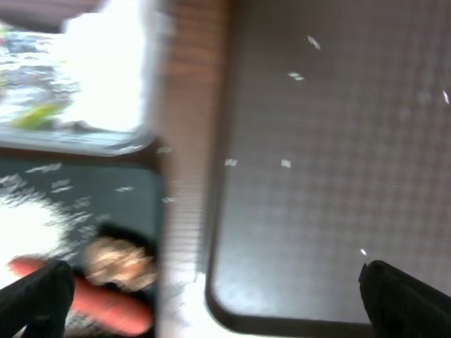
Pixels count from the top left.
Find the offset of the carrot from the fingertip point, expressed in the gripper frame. 0.090 metres to the left, 0.161 metres down and 0.116 metres forward to get there.
